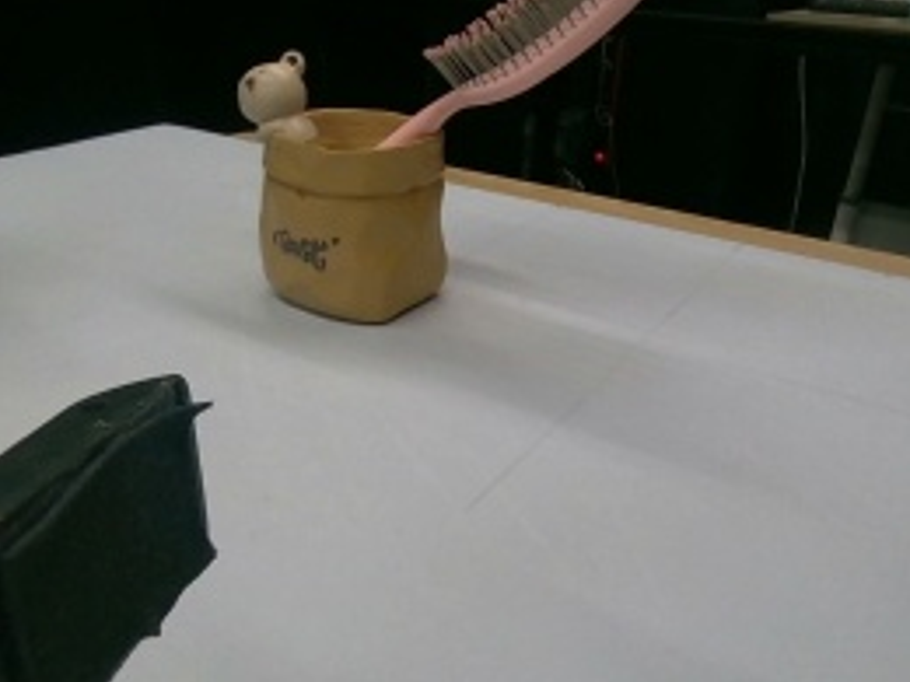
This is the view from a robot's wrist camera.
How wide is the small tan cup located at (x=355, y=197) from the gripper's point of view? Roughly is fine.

8 centimetres

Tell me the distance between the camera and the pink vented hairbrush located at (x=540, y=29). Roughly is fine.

28 centimetres

